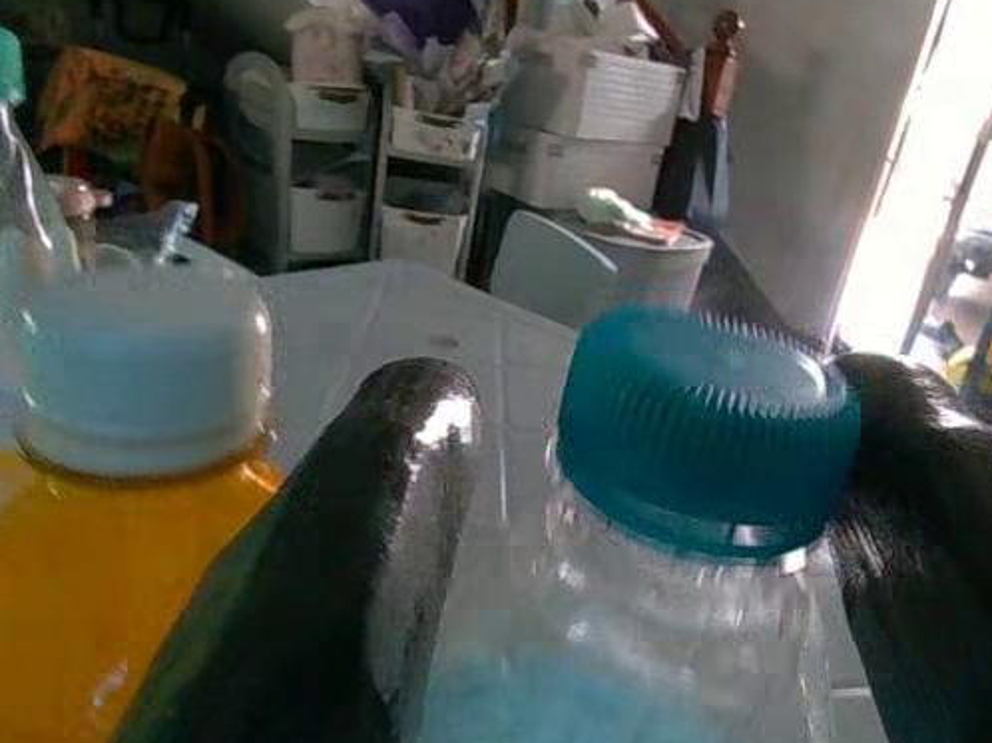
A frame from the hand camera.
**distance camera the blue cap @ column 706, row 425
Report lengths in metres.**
0.077 metres

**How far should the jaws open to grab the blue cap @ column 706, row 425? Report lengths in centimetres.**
3.0 centimetres

